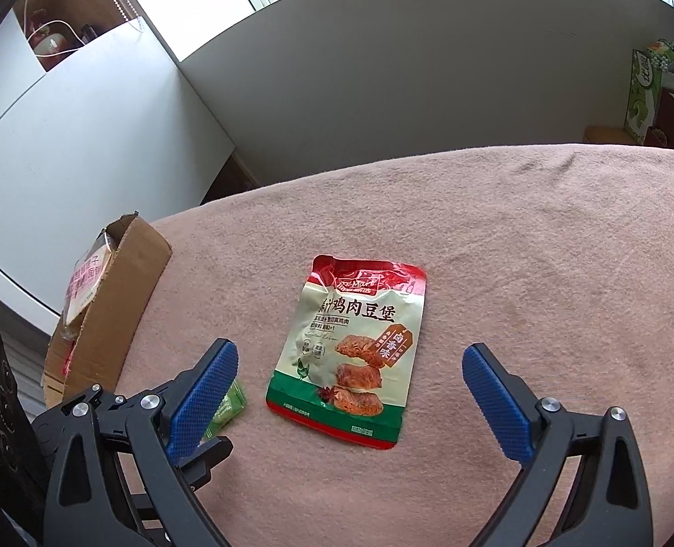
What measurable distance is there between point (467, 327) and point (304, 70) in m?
0.616

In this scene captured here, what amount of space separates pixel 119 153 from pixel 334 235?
52.5 cm

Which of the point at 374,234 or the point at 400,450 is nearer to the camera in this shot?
the point at 400,450

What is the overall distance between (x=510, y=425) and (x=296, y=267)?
16.0 centimetres

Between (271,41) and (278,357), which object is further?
(271,41)

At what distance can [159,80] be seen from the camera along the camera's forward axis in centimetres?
45.0

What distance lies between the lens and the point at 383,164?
0.213m

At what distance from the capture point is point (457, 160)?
0.185 metres

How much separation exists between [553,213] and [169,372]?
0.302 metres

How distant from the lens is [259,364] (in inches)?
6.52

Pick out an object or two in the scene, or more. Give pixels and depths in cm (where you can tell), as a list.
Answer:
- box (111, 305): 21.1 cm
- green packet (227, 406)
- green carton (644, 99)

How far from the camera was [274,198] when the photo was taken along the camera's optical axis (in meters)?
0.248

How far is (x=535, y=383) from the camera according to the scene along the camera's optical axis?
0.323 feet

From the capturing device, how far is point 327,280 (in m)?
0.165

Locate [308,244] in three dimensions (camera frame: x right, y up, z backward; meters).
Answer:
(-0.021, 0.021, -0.201)

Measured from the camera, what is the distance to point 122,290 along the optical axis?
0.224 metres

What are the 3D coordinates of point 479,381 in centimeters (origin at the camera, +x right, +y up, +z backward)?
(5.3, -4.1, -9.1)

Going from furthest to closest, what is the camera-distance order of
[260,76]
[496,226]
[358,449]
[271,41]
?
[260,76] → [271,41] → [496,226] → [358,449]
